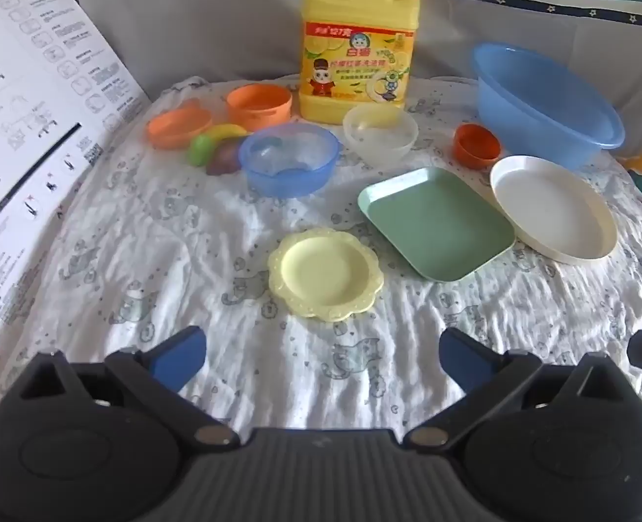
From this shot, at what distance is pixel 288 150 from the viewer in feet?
1.423

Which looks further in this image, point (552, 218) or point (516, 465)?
point (552, 218)

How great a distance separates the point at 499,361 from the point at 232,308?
0.233 meters

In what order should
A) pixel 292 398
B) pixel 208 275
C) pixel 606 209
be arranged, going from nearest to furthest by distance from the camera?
1. pixel 292 398
2. pixel 208 275
3. pixel 606 209

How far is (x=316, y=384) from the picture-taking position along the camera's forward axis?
0.830 feet

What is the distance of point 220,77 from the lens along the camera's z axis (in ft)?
1.945

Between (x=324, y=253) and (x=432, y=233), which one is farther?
(x=432, y=233)

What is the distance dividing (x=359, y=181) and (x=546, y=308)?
9.55 inches

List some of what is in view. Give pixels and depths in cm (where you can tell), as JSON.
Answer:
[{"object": "clear bowl", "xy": [380, 132]}, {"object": "green rectangular plate", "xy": [435, 222], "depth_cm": 36.9}, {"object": "blue bowl", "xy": [289, 165]}, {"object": "large blue basin", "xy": [546, 105], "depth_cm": 53.5}, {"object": "small yellow scalloped plate", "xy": [326, 273], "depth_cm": 31.7}, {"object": "yellow detergent jug", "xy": [359, 44], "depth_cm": 39.7}]

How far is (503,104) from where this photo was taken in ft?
1.349

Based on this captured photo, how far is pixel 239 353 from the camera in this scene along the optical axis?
0.875ft

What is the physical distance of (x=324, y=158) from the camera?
0.409 meters

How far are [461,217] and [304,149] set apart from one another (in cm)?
20.2

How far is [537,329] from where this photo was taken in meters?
0.286

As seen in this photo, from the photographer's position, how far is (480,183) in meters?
0.420

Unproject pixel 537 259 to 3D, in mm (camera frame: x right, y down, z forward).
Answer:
(232, 1, 343)

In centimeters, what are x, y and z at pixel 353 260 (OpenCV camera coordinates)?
(2.9, 0.0, 32.7)

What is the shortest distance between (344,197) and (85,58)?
0.538 meters
